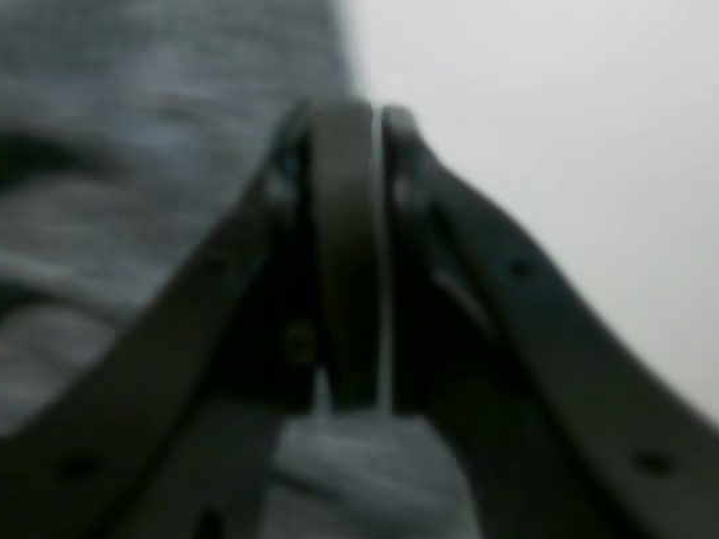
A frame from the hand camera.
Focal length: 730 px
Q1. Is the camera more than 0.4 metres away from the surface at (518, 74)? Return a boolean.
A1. false

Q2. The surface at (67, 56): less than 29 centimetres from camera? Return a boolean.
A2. true

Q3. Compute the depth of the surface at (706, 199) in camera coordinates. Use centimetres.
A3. 16.7 centimetres

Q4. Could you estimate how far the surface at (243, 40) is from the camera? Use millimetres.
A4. 154 millimetres

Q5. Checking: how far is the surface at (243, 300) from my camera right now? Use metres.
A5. 0.079 metres

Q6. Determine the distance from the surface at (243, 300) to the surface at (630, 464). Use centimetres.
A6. 4.2 centimetres

